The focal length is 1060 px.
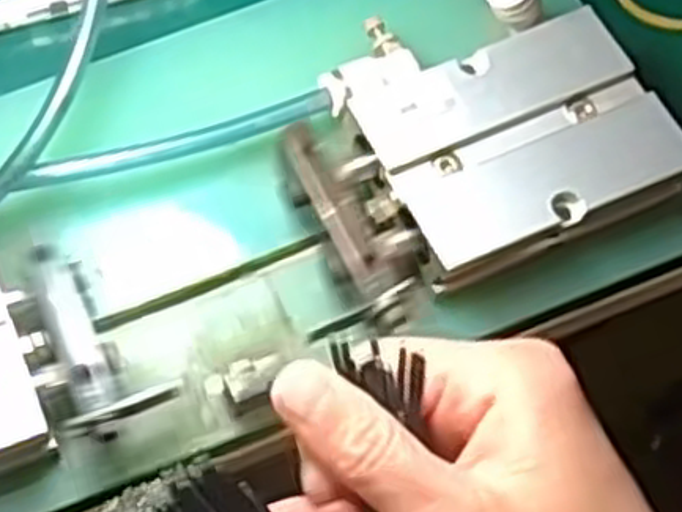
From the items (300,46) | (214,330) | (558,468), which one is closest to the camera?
(558,468)

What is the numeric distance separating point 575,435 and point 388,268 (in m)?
0.058

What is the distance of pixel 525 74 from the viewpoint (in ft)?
0.970

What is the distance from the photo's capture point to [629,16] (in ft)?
1.128

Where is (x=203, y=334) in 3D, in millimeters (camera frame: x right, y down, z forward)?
(-36, 21, 277)

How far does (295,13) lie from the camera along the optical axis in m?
0.321

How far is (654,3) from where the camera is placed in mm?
345

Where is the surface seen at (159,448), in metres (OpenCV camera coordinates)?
(-0.046, 0.049, 0.268)

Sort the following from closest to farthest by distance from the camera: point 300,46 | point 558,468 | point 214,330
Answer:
point 558,468 < point 214,330 < point 300,46

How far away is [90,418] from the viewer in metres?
0.244

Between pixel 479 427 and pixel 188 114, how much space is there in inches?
5.01

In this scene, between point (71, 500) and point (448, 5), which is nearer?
point (71, 500)

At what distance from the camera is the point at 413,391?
25.7cm

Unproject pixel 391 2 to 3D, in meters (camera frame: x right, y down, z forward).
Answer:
(0.015, -0.076, 0.326)

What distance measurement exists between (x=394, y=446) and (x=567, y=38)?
12.8 centimetres

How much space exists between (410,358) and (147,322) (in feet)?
0.229

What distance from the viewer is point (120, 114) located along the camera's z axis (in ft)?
1.000

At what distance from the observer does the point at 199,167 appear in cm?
30.0

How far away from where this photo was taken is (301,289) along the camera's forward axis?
28.5cm

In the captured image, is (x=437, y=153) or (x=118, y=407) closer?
(x=118, y=407)

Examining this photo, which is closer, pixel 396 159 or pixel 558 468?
pixel 558 468

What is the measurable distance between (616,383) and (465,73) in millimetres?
395

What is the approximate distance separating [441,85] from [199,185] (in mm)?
72
